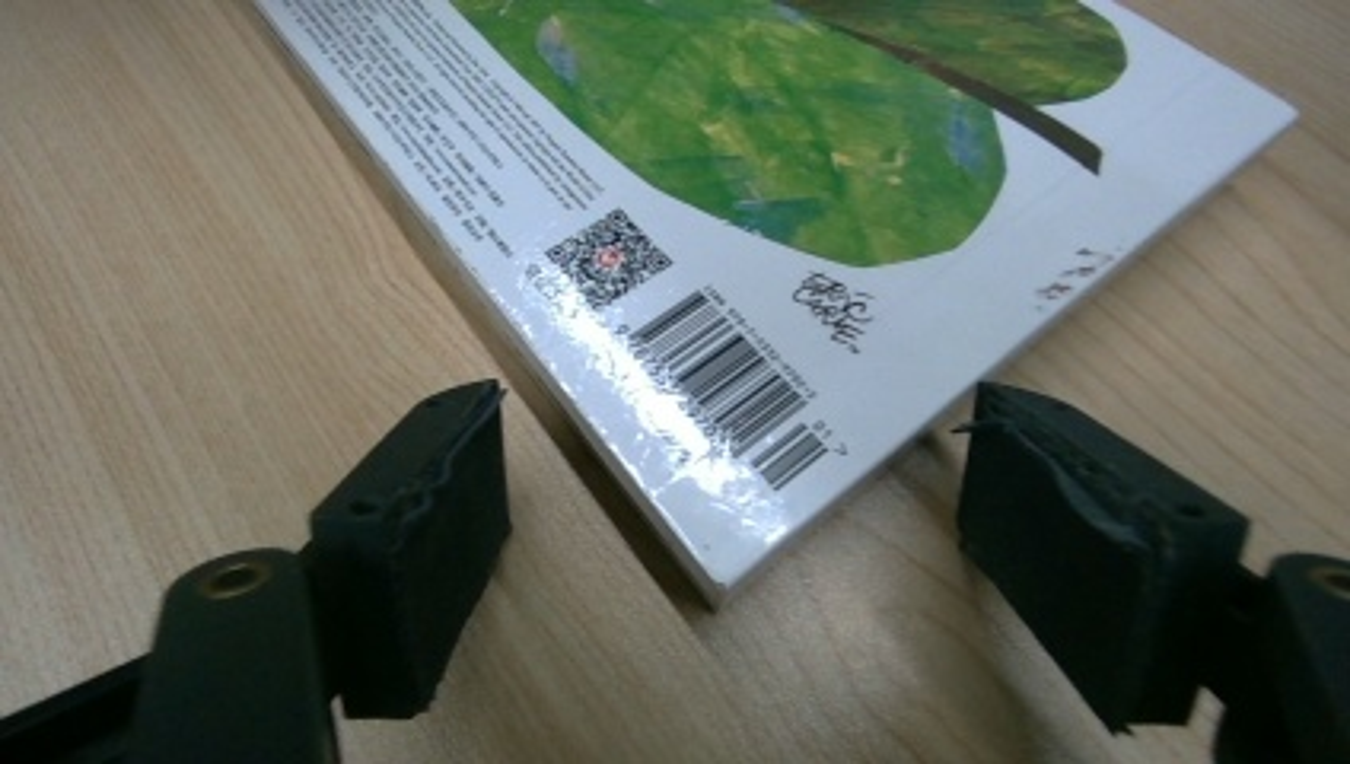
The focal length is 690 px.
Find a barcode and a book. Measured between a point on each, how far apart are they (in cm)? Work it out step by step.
Barcode: pixel (702, 358), depth: about 10.4 cm
Book: pixel (772, 202), depth: about 11.6 cm
Gap in the image plane: about 2.9 cm
Depth gap = 11.6 - 10.4 = 1.2 cm
Straight-line distance = sqrt(gap in the image plane^2 + depth gap^2) = sqrt(2.9^2 + 1.2^2) = 3.1 cm
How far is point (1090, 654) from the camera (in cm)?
6.9
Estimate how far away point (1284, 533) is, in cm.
10.5
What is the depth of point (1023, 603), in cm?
7.9
